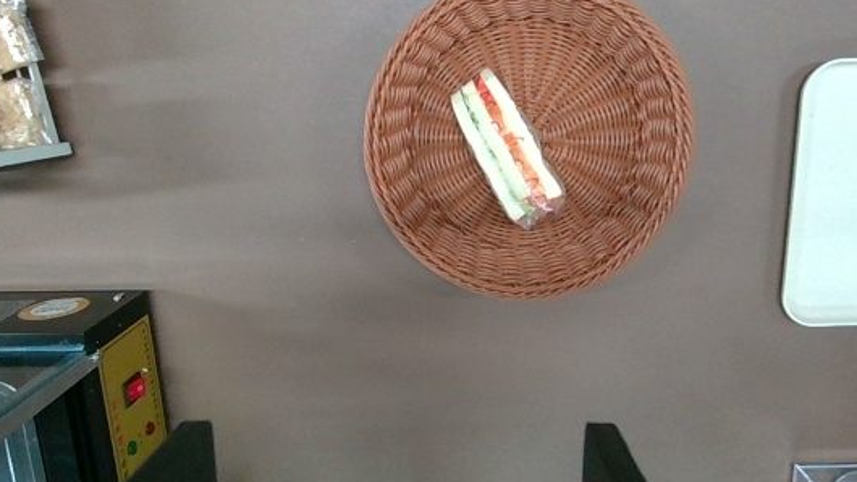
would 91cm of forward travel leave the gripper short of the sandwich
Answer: No
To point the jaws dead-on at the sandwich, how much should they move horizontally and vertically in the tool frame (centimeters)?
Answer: 6.0cm to the right and 5.9cm up in the gripper's own frame.
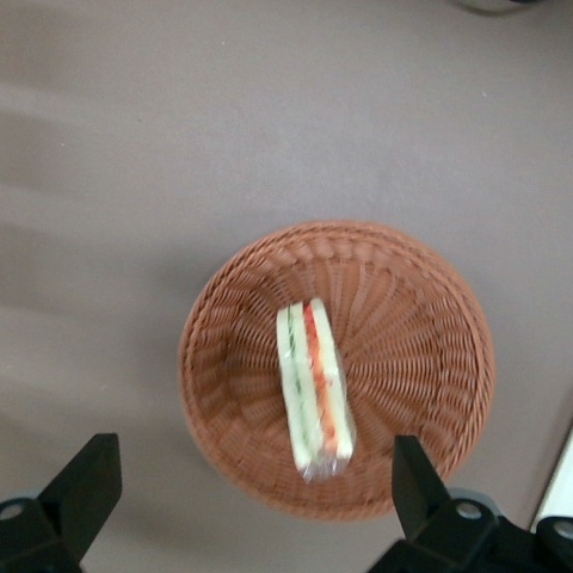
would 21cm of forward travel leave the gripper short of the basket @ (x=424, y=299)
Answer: Yes
